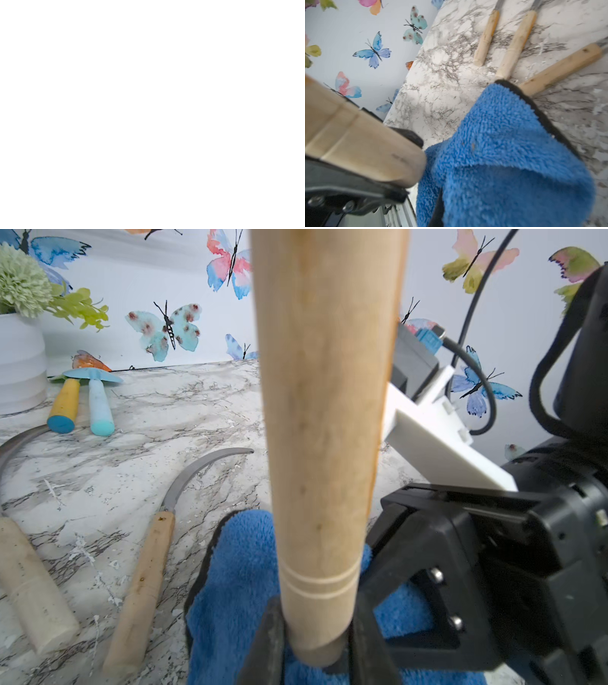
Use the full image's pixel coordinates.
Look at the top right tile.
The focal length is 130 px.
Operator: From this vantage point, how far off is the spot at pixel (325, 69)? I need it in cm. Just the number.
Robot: 44.7
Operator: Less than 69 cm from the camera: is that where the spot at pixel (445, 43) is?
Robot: Yes.
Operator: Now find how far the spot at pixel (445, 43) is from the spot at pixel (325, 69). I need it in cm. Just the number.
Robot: 45.1
